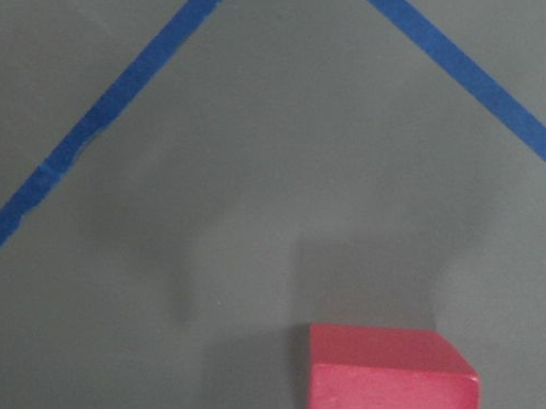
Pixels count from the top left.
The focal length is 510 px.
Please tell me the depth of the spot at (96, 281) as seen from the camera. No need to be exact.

around 20 centimetres

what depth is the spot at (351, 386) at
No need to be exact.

around 15 centimetres

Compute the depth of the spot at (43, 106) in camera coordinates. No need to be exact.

around 20 centimetres

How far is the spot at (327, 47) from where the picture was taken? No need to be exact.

around 20 centimetres

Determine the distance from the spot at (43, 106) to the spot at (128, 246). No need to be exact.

around 6 centimetres

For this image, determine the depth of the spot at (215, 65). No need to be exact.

around 20 centimetres

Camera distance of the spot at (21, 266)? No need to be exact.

around 20 centimetres

